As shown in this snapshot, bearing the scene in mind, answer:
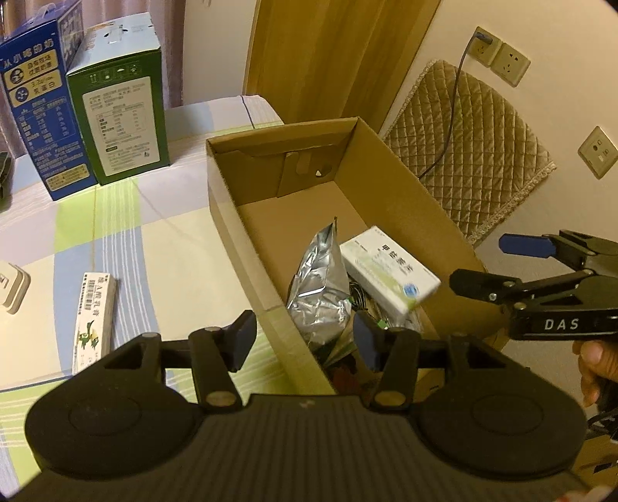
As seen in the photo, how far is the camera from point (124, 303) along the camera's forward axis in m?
0.29

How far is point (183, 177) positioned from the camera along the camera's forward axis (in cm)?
41.1

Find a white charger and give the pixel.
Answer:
[12,288]

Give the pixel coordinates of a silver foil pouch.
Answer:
(319,286)

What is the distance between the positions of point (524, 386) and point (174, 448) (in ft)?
0.27

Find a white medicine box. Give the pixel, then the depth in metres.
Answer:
(390, 267), 0.338 metres

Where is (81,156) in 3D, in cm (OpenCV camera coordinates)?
(-32.8, -13.2, 30.9)

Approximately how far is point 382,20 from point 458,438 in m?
0.78

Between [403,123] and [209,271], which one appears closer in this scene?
[209,271]

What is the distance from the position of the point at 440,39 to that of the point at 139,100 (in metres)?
0.76

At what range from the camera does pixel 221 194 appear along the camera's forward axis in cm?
27.1

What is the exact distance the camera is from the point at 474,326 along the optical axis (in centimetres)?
30.0

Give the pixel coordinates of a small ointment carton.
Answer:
(95, 309)

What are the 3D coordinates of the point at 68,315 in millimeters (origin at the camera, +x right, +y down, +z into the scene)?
(-296, 85, 260)

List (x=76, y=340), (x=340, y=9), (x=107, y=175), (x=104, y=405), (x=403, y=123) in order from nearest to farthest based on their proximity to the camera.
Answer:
1. (x=104, y=405)
2. (x=76, y=340)
3. (x=107, y=175)
4. (x=340, y=9)
5. (x=403, y=123)

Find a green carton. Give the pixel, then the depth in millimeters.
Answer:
(124, 116), 299 millimeters

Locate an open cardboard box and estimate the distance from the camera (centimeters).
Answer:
(402, 182), 34.2 centimeters

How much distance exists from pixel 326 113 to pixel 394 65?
0.26 m

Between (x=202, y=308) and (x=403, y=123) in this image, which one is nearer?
(x=202, y=308)

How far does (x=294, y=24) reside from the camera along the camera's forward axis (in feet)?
1.51

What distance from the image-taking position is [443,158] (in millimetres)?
673

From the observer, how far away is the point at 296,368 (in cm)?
23.4

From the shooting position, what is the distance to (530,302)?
0.12 m
